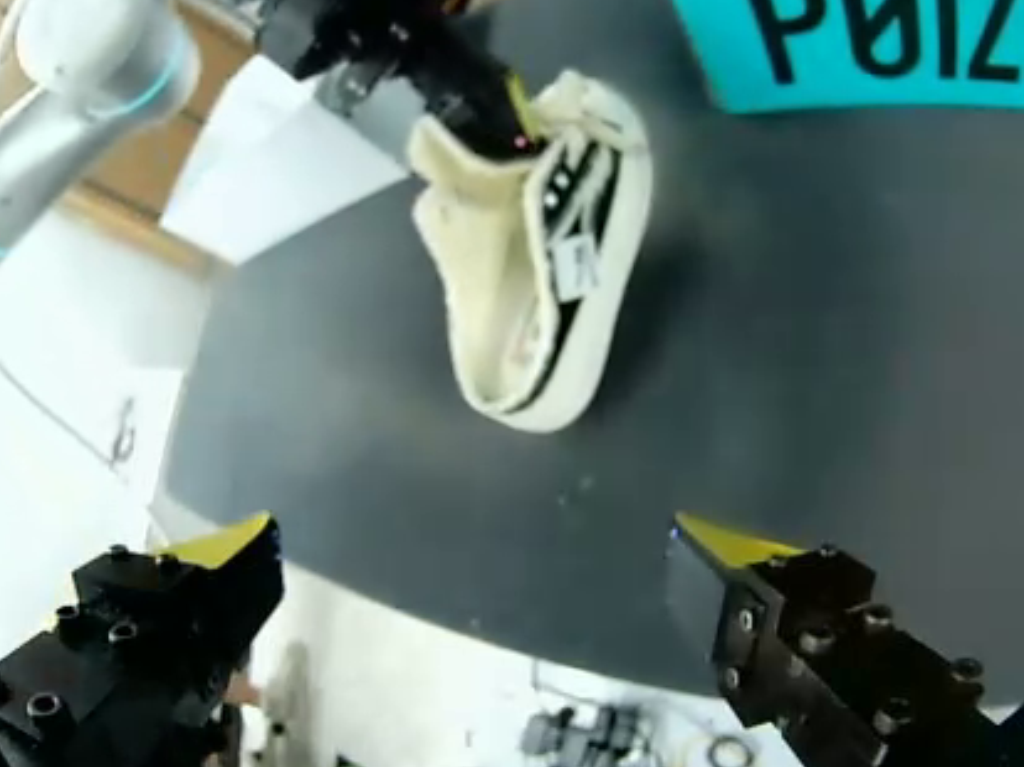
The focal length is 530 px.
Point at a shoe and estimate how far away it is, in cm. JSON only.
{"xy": [537, 265], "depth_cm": 27.5}
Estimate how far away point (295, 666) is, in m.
1.360
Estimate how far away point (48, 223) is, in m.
1.091
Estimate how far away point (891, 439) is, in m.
0.198
